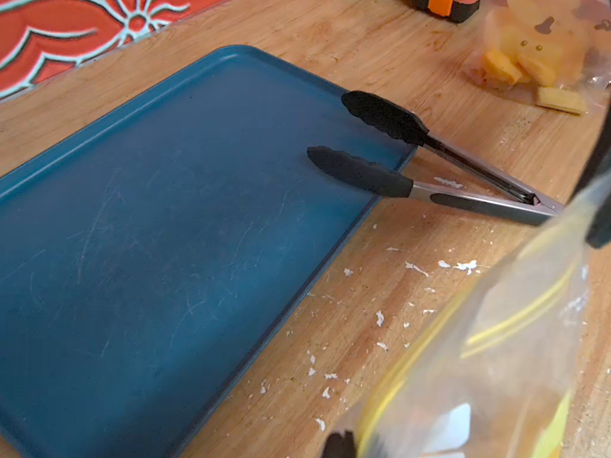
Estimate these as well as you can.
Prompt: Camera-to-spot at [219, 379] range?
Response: About 27.4 centimetres.

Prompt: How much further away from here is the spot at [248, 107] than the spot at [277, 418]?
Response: About 18.1 centimetres.

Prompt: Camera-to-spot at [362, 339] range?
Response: About 28.8 centimetres.

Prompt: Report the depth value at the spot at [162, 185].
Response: About 37.7 centimetres.

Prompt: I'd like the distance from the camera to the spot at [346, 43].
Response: About 52.6 centimetres.

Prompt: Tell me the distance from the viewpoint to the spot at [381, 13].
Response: About 57.2 centimetres.

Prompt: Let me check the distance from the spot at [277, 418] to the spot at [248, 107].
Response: About 29.9 centimetres.

